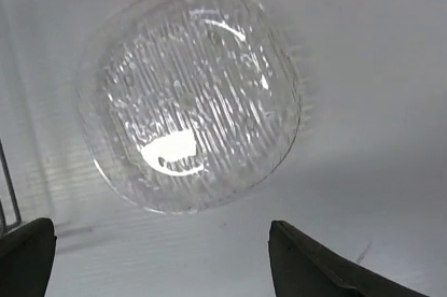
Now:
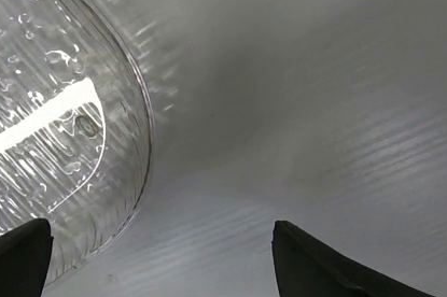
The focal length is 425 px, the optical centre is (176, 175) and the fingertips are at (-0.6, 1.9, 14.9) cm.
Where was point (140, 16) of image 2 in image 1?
[303, 73]
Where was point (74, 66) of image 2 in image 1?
[256, 89]
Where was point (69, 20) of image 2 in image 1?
[264, 62]
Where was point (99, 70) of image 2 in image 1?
[270, 96]
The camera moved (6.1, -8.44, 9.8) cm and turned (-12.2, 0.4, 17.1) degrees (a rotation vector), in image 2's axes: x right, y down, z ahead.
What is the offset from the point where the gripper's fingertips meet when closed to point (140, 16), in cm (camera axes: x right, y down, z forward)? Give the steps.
Match in image 1: (303, 73)
Lens distortion: small
With the camera's turn undone = (303, 73) rotated by (12.2, -0.4, -17.1) degrees = (258, -65)
Parallax in x = 258 − 140 = 118 px
Pixels from centre = 258 − 176 = 82 px
Depth = (focal length × move right − pixels from centre × move ahead) ÷ parallax = (425 × 6.1 − 82 × 9.8) ÷ 118 = (2592.5 − 803.6) ÷ 118 = 1788.9 ÷ 118 = 15.2 cm
Right of the camera = (x − centre x) × depth ÷ focal length = (140 − 176) × 15.2 ÷ 425 = -1.3 cm
Down from the camera = (y − centre y) × depth ÷ focal length = (16 − 175) × 15.2 ÷ 425 = -5.7 cm
Offset = (right, down, depth) − fingertips = (-1.3, -5.7, 15.2) − (-0.6, 1.9, 14.9) = (-0.7, -7.6, 0.3) cm
Would the fingertips close on that exact spot? no
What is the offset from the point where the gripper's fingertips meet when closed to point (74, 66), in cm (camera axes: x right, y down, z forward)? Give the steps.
Match in image 1: (256, 89)
Lens distortion: small
With the camera's turn undone = (256, 89) rotated by (12.2, -0.4, -17.1) degrees = (214, -31)
Parallax in x = 214 − 74 = 140 px
Pixels from centre = 214 − 176 = 38 px
Depth = (focal length × move right − pixels from centre × move ahead) ÷ parallax = (425 × 6.1 − 38 × 9.8) ÷ 140 = (2592.5 − 372.4) ÷ 140 = 2220.1 ÷ 140 = 15.9 cm
Right of the camera = (x − centre x) × depth ÷ focal length = (74 − 176) × 15.9 ÷ 425 = -3.8 cm
Down from the camera = (y − centre y) × depth ÷ focal length = (66 − 175) × 15.9 ÷ 425 = -4.1 cm
Offset = (right, down, depth) − fingertips = (-3.8, -4.1, 15.9) − (-0.6, 1.9, 14.9) = (-3.2, -6.0, 1.0) cm
Would the fingertips close on that exact spot? no
